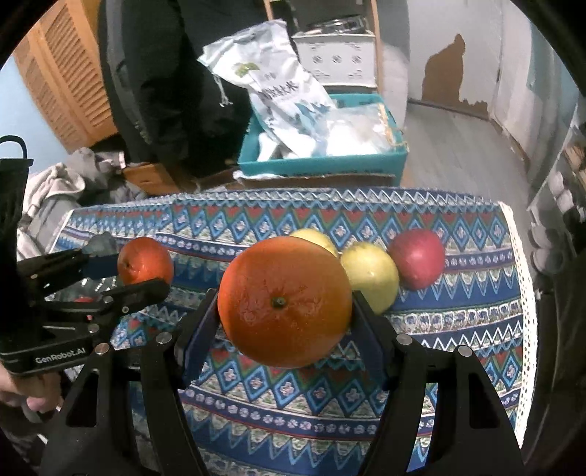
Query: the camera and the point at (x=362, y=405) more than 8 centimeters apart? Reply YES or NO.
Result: YES
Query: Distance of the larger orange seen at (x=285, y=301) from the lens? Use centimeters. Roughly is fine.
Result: 8 centimeters
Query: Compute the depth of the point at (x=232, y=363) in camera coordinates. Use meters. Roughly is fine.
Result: 0.24 meters
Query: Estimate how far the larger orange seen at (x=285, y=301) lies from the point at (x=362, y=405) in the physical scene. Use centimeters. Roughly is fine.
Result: 20 centimeters
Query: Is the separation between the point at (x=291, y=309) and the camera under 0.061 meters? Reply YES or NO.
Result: NO
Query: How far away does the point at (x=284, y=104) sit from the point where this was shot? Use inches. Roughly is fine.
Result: 16 inches
